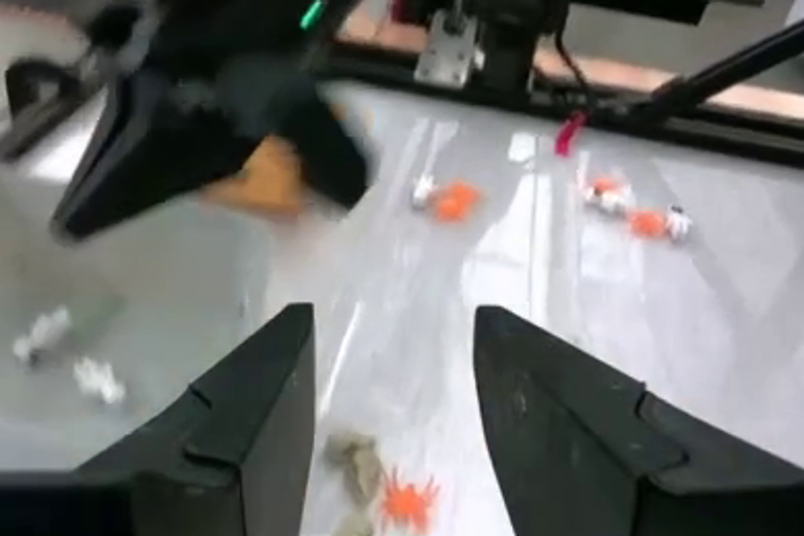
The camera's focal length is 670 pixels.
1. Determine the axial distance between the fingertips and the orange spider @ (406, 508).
Approx. 15.8 centimeters.
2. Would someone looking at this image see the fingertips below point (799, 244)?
Yes.
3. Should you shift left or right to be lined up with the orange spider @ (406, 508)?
Right.
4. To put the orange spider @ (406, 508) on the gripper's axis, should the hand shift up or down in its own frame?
Down.
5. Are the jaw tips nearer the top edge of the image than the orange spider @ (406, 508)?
Yes.
